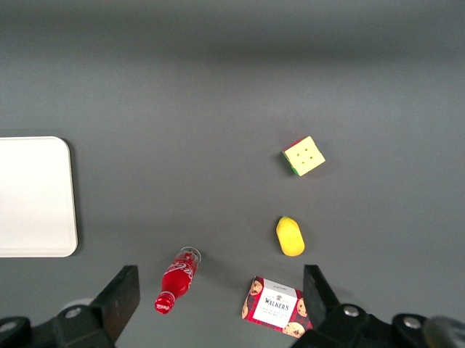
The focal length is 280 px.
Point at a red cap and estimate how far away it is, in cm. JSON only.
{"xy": [165, 301], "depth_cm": 44.4}
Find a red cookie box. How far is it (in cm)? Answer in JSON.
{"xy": [273, 304], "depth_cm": 58.1}
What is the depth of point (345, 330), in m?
0.084
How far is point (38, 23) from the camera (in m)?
0.575
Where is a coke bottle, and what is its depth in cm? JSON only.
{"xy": [176, 280], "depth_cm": 49.2}
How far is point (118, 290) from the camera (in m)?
0.115
